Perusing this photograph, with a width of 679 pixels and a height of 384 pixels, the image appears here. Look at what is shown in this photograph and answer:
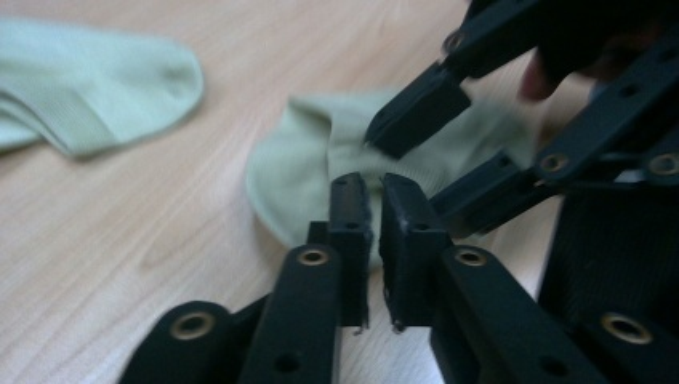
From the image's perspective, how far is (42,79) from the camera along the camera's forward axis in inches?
6.13

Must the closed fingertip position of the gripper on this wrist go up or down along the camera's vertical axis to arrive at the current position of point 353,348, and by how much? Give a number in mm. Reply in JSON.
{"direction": "down", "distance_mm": 44}

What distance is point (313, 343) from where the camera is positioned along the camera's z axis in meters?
0.051

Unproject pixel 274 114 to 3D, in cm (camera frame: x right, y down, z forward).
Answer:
(-3.2, -3.9, 17.2)

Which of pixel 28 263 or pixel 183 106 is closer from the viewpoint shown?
pixel 28 263

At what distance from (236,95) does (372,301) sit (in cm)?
12.4

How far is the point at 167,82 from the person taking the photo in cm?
16.7

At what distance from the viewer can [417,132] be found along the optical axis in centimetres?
13.3

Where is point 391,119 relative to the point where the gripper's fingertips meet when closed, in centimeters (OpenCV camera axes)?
(1.0, -3.5, 1.7)

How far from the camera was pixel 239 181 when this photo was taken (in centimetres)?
14.7

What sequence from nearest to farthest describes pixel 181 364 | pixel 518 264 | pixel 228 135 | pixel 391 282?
1. pixel 181 364
2. pixel 391 282
3. pixel 518 264
4. pixel 228 135

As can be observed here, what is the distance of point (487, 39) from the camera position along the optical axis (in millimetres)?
121

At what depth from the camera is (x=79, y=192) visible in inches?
5.44

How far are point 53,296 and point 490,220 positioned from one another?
5.81 inches

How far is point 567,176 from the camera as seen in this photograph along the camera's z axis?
8.9 centimetres

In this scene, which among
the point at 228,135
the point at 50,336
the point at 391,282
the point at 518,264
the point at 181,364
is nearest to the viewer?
the point at 181,364

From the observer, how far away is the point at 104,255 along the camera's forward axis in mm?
125

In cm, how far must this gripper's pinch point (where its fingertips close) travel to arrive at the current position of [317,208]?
2.3

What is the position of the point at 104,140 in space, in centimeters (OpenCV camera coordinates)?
(-10.1, -2.3, 14.9)

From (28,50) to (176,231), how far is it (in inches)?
4.92

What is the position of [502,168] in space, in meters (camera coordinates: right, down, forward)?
(0.048, -0.007, 0.103)

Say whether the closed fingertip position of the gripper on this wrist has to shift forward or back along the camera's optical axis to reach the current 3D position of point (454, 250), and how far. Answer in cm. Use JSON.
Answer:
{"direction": "back", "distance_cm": 4.1}

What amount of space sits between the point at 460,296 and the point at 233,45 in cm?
19.2

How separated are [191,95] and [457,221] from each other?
13.4 centimetres

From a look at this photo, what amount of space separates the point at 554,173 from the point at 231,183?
4.59 inches

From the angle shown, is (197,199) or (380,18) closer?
(197,199)

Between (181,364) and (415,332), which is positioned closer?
(181,364)
